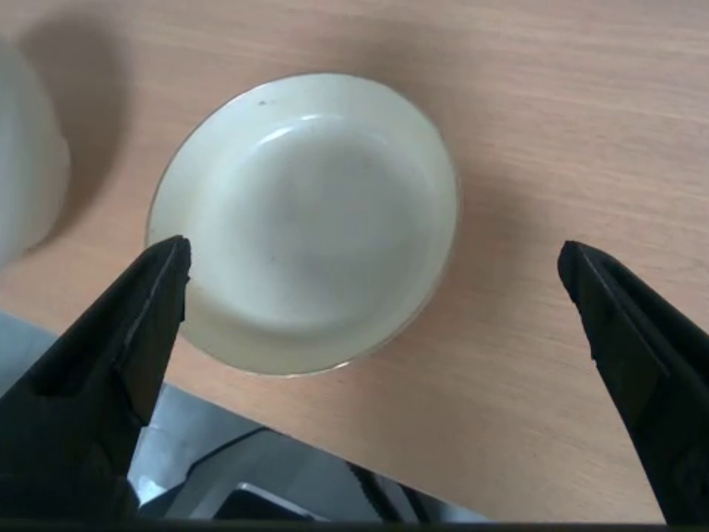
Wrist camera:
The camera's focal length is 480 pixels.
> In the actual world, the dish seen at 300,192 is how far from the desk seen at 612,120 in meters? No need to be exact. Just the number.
0.16
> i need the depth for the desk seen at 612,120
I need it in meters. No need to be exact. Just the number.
0.25
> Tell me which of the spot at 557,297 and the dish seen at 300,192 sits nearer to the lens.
spot at 557,297
